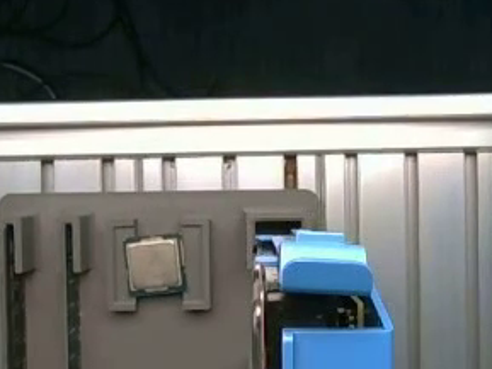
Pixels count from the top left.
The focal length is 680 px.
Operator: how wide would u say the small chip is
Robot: The small chip is roughly 34 mm across.
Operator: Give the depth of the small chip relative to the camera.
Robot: The range from the camera to the small chip is 422 mm.
